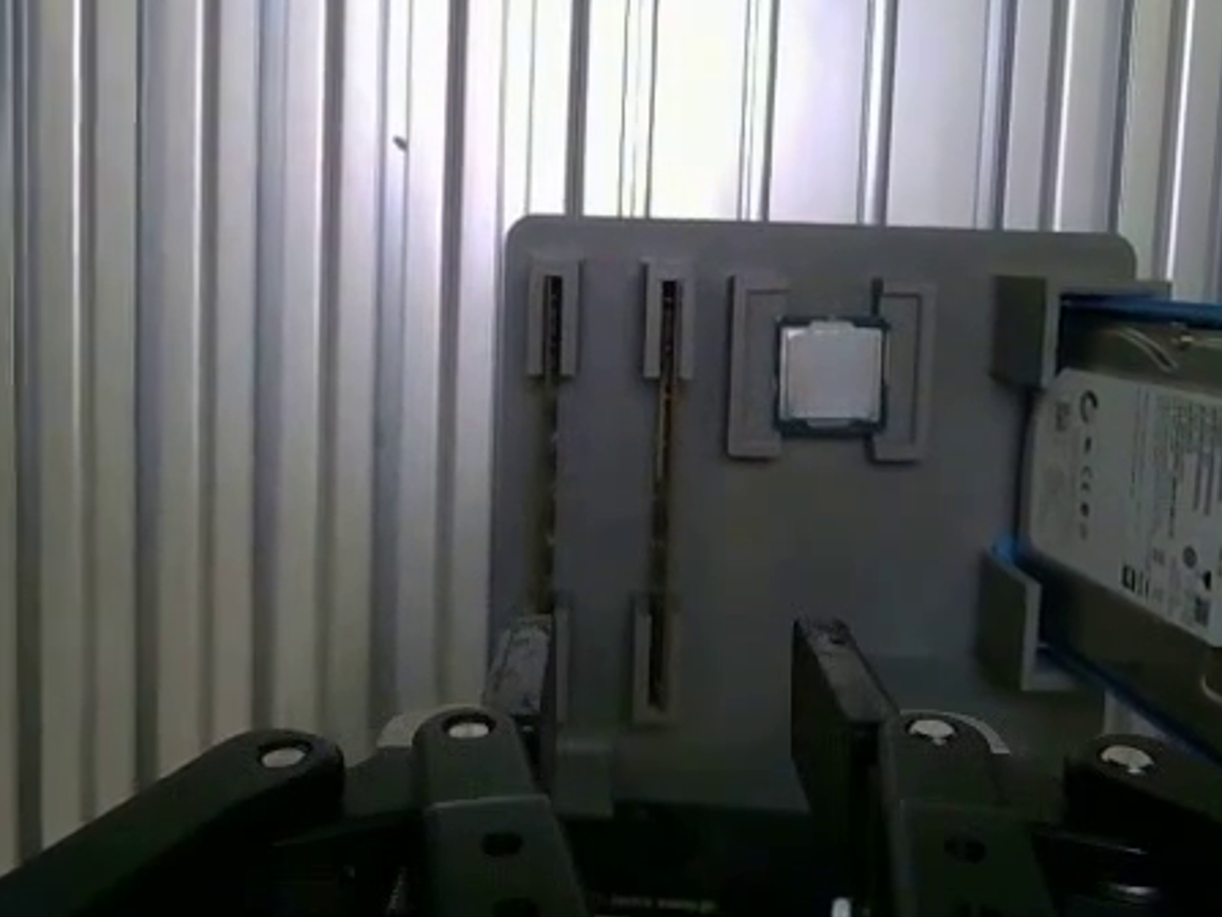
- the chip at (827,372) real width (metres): 0.033
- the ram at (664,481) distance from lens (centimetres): 35.0
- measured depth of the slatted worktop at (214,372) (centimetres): 35.6
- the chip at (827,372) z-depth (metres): 0.340
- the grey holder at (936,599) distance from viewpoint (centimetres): 35.8
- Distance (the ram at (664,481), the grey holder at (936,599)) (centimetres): 10.0
